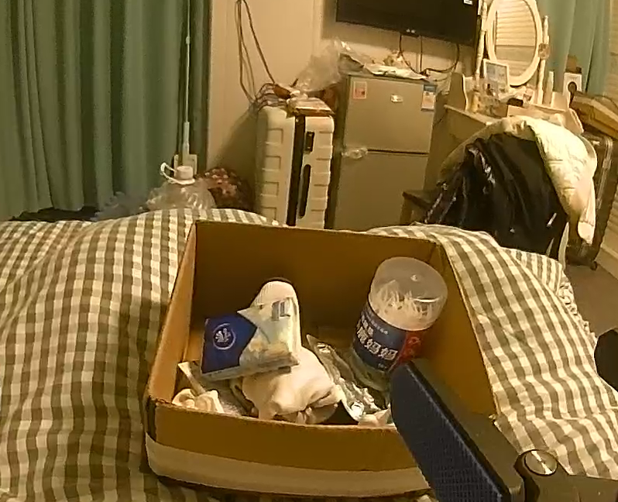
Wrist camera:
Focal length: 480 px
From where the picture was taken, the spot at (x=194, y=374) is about 0.34m away.
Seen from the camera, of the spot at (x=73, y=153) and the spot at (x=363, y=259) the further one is the spot at (x=73, y=153).
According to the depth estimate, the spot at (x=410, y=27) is 2.00m from the camera.
